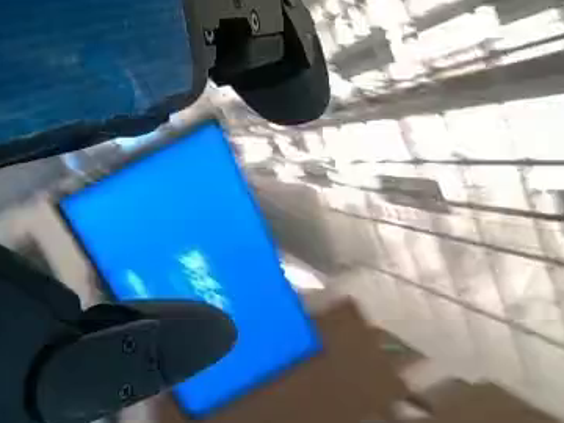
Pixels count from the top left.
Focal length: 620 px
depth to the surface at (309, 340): 148 cm
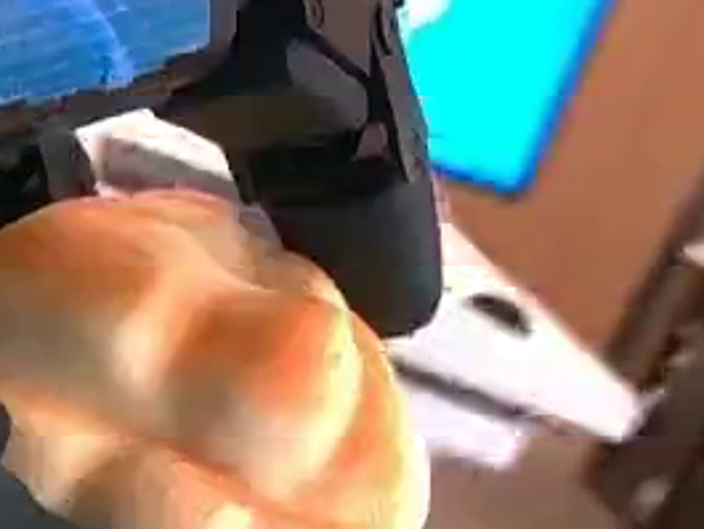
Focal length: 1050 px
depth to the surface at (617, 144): 337 cm
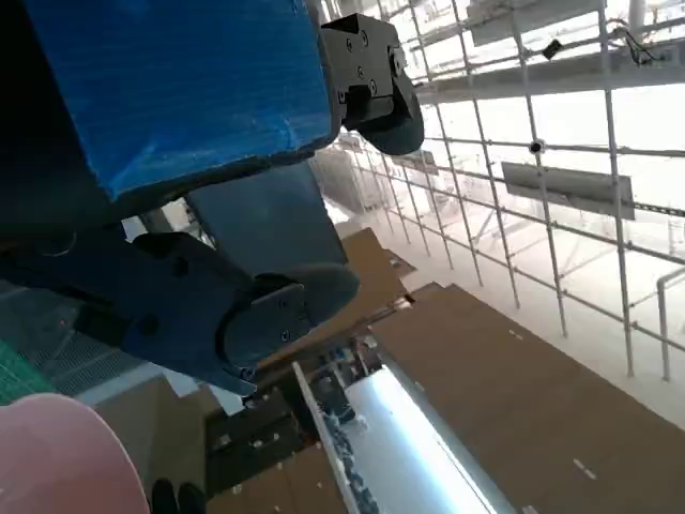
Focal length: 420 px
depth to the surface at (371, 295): 366 cm
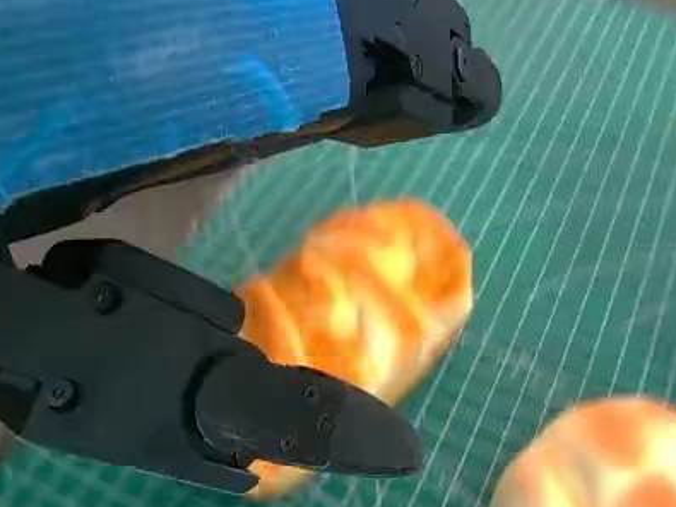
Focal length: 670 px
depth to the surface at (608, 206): 30 cm
